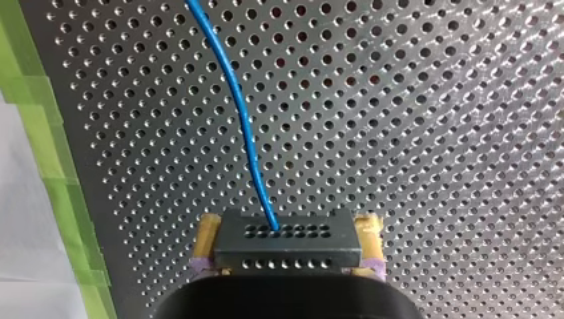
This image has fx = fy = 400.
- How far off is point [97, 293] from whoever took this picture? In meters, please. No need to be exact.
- 0.50 m.
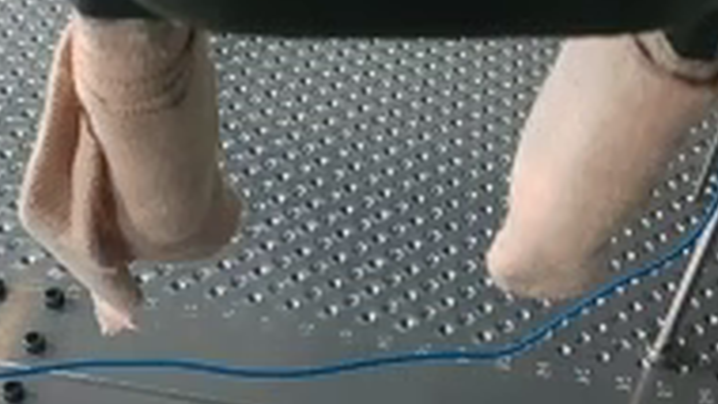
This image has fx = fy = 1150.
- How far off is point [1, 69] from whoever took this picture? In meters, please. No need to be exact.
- 0.71 m.
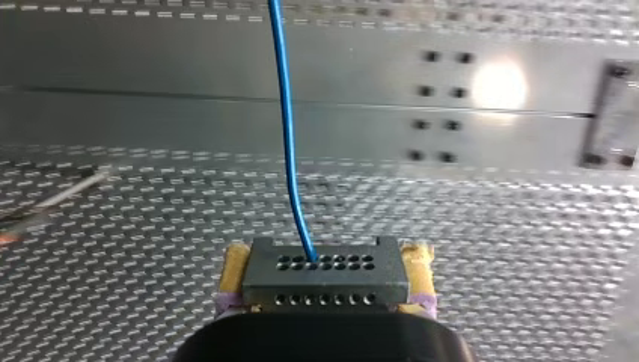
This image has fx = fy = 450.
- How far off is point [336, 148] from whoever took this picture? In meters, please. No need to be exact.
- 0.43 m.
